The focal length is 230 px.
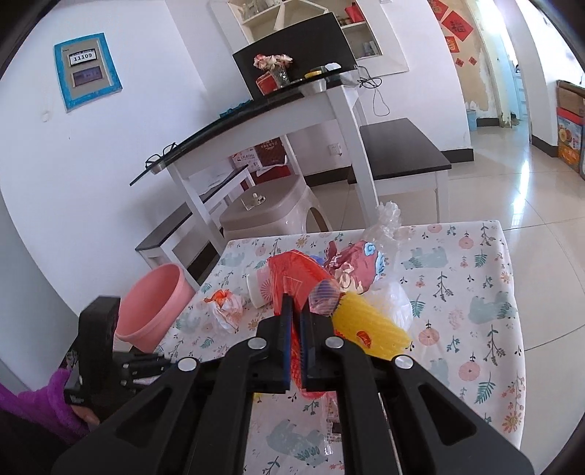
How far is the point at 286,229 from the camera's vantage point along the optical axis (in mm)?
658

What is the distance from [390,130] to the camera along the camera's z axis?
0.95 m

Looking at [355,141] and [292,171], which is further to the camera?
[292,171]

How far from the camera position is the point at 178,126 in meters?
1.35

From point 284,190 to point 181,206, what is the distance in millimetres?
922

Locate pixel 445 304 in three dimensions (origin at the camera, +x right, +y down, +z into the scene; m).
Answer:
(0.172, 0.071, 0.204)

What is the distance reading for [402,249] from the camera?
0.29 meters

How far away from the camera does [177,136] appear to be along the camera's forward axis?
133.9 centimetres

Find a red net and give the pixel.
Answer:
(292, 278)

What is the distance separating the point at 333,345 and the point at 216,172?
6.021ft

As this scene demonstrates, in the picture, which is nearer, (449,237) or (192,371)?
(192,371)

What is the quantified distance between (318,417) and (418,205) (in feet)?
4.25

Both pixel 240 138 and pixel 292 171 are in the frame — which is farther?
pixel 292 171

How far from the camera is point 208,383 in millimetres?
62

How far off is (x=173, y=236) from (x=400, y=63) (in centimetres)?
178.5

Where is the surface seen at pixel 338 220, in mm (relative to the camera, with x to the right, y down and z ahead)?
(282, -126, 1372)

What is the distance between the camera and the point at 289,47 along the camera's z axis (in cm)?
101.5

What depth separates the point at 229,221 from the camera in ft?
2.32
